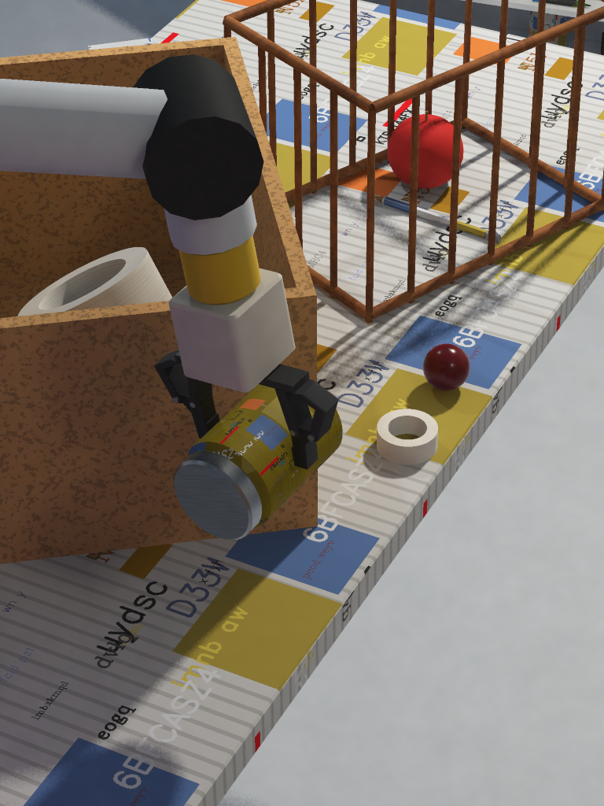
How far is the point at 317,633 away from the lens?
1.635 m

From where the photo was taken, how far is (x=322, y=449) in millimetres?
1531

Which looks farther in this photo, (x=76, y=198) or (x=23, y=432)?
(x=76, y=198)

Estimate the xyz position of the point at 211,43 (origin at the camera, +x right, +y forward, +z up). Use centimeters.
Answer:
(-7.8, 190.2, 31.0)

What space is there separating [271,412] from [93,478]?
21.1cm

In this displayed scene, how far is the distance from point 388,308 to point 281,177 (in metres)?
0.254

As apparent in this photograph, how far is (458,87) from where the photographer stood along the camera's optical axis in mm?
1874

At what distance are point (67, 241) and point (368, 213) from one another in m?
0.291

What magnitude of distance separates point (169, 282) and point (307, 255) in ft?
0.437

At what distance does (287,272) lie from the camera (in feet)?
5.404

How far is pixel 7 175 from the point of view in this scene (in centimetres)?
194.1

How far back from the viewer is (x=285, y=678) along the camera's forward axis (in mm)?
1598

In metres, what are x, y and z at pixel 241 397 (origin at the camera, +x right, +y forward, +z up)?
(-0.045, 1.642, 0.004)

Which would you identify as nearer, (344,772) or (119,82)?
(119,82)

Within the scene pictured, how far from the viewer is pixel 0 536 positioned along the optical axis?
1.683 m

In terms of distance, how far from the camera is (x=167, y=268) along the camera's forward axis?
201.5 cm

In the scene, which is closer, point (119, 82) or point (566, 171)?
point (119, 82)
